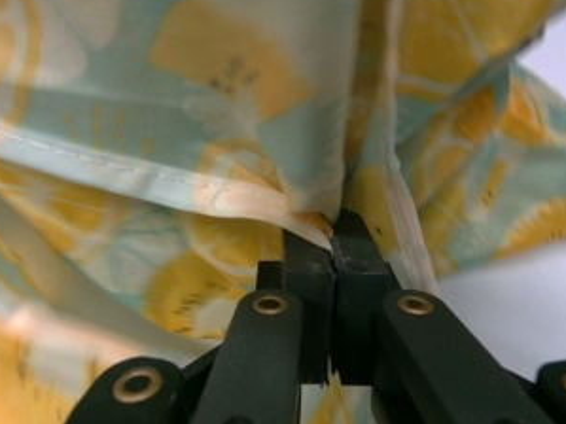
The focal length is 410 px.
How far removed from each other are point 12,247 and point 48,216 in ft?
0.070

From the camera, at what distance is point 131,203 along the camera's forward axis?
0.473ft

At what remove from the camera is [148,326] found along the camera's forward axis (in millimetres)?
141

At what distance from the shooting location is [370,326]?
0.252ft

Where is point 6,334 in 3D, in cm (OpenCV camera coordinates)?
(-9.5, 4.2, 14.0)

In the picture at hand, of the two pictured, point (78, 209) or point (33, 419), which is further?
point (78, 209)

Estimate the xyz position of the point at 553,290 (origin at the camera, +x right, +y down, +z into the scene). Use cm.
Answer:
(9.4, 2.7, 14.2)

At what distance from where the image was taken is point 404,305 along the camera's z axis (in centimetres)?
7.2

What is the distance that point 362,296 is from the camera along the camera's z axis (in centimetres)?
7.6

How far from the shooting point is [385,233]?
10.8 centimetres

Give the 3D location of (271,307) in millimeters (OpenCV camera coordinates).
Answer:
(-2, 17, 74)

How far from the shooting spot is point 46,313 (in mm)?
144

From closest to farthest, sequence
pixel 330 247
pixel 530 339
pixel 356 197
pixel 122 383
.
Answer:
pixel 122 383 → pixel 330 247 → pixel 356 197 → pixel 530 339

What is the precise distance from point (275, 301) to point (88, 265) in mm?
103

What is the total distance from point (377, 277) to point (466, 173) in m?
0.093

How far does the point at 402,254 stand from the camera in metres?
0.111

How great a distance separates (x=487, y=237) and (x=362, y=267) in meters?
0.086

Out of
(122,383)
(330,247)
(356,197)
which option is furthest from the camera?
(356,197)

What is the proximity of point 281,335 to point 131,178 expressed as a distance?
80 mm

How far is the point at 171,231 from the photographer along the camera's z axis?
0.145 m

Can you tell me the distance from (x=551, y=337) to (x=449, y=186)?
6.0 centimetres

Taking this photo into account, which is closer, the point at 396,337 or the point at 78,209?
the point at 396,337

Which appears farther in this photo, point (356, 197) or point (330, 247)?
point (356, 197)
